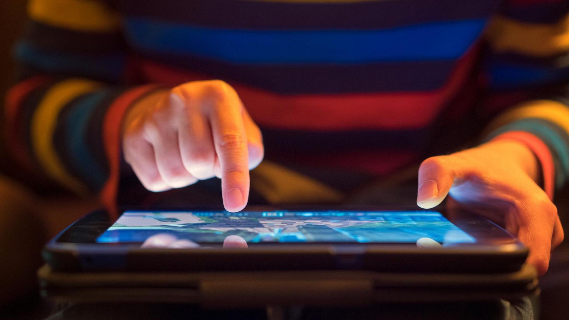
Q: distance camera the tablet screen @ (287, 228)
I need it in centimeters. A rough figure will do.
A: 32 cm or so.
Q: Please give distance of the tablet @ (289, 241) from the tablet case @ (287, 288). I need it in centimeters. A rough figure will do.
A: I'd say 3 cm.
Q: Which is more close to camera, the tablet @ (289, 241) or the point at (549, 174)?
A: The tablet @ (289, 241) is closer to the camera.
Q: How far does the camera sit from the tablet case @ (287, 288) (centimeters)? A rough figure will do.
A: I'd estimate 26 cm.
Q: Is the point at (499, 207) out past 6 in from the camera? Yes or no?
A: Yes
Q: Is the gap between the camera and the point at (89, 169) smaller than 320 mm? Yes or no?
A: No
